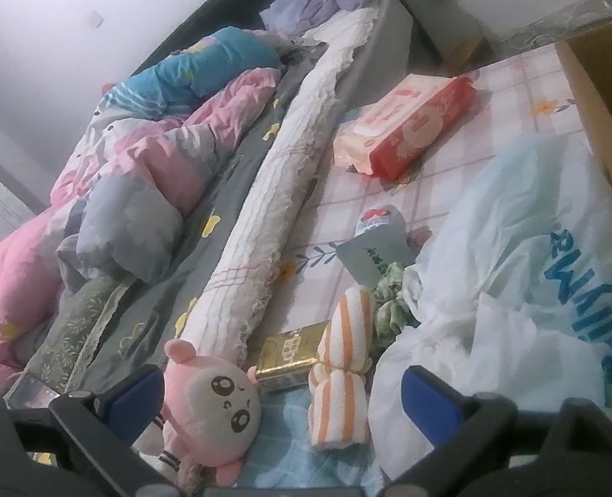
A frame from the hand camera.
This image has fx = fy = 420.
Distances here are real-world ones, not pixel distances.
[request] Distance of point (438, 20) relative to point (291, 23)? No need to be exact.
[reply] 71 cm.
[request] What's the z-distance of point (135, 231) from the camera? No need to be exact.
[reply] 70 cm.
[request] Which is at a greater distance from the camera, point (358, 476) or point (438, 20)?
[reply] Point (438, 20).
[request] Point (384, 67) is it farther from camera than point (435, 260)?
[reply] Yes.
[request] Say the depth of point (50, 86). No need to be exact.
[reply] 264 cm.
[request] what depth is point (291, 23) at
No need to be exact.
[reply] 163 cm.
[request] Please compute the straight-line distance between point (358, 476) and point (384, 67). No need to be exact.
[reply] 108 cm.
